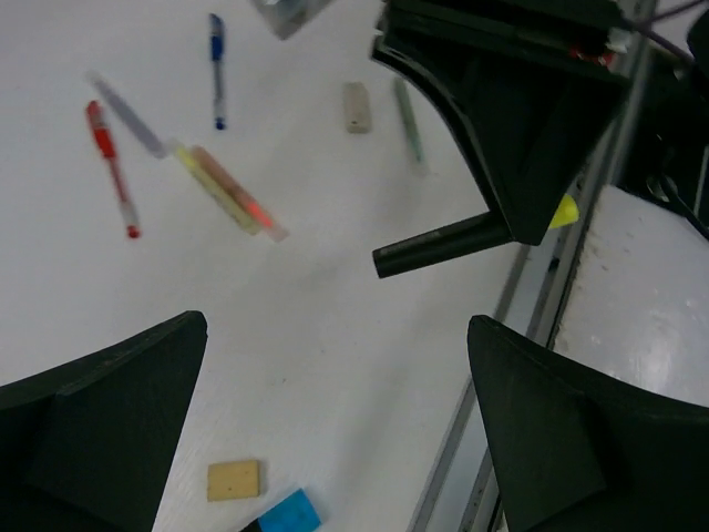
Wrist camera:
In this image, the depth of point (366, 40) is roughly 46 centimetres.
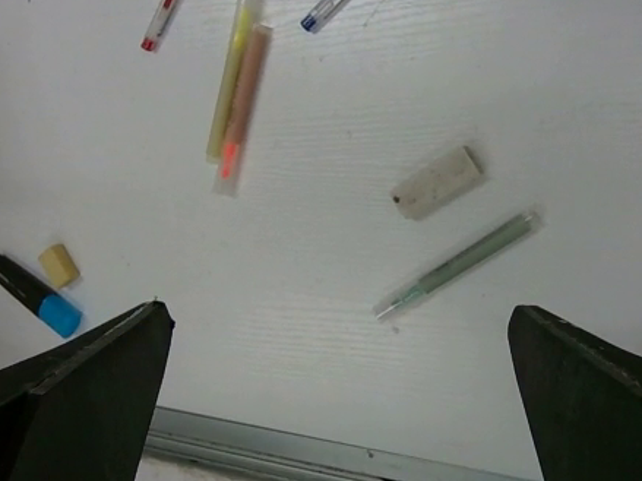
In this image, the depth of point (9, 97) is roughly 48 centimetres.
